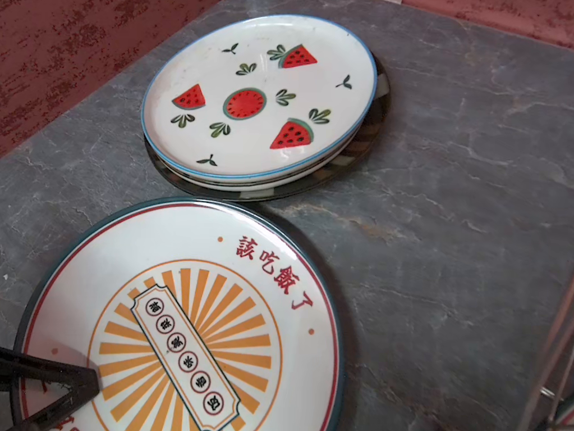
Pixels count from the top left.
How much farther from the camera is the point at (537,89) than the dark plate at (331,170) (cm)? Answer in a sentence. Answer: How much farther the point at (537,89) is than the dark plate at (331,170) from the camera: 6.3 cm.
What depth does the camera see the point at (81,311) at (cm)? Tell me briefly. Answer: The depth at the point at (81,311) is 24.6 cm.
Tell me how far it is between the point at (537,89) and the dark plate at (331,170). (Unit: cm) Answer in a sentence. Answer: The distance of the point at (537,89) from the dark plate at (331,170) is about 19.8 cm.
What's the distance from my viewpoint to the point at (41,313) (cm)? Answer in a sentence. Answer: The point at (41,313) has a depth from the camera of 23.6 cm.
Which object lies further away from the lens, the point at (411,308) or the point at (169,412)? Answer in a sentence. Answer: Out of the point at (411,308) and the point at (169,412), the one further from the camera is the point at (411,308).
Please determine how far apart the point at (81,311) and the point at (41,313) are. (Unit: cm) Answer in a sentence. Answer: The distance of the point at (81,311) from the point at (41,313) is about 2.7 cm.
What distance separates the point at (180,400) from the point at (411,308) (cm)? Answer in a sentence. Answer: Measured point to point, the point at (180,400) and the point at (411,308) are 15.8 cm apart.
